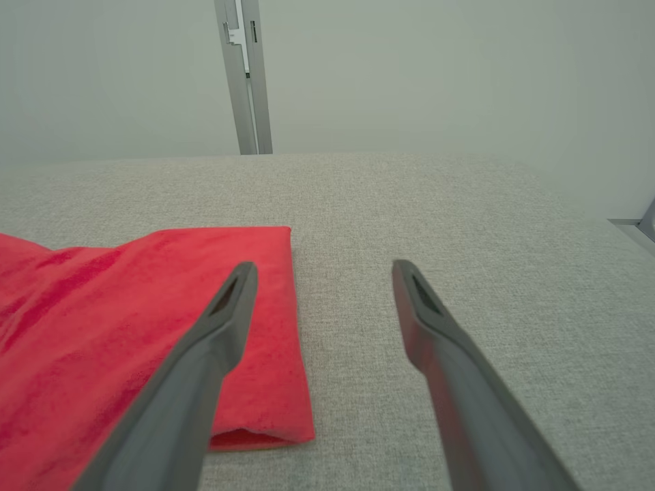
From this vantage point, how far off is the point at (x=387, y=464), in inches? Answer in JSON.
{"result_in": 6.4}

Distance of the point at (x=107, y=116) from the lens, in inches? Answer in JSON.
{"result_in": 27.3}

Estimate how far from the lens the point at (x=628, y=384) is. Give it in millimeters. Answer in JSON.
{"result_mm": 195}

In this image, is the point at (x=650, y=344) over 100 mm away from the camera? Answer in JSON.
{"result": true}

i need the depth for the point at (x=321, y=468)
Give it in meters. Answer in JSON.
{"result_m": 0.160}

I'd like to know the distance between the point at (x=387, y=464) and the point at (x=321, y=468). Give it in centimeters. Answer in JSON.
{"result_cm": 3.2}

